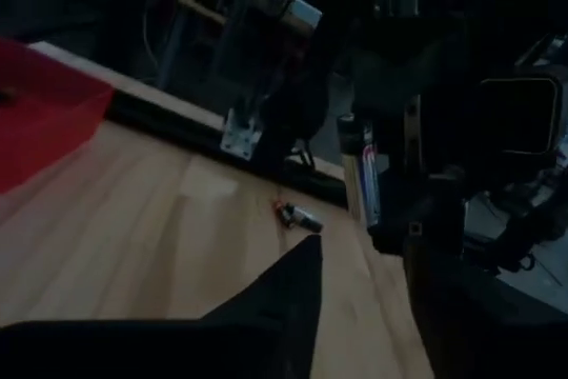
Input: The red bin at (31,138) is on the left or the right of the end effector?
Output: Left.
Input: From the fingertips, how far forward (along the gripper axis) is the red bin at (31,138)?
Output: About 0.200 metres.
